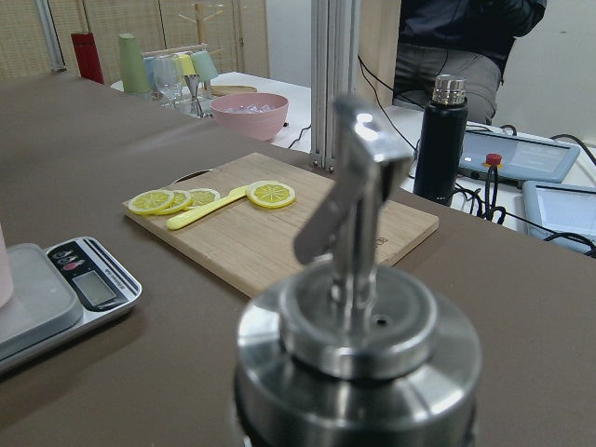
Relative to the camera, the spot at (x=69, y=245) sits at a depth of 46.8 centimeters.
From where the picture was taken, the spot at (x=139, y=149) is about 77.9 centimeters away.
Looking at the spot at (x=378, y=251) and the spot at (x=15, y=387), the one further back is the spot at (x=378, y=251).
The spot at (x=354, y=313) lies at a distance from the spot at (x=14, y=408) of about 30.7 centimeters.
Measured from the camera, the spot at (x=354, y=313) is 14.3 centimeters away.
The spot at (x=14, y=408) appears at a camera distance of 31.7 centimeters.
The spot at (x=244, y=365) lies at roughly 14.1 centimeters from the camera.
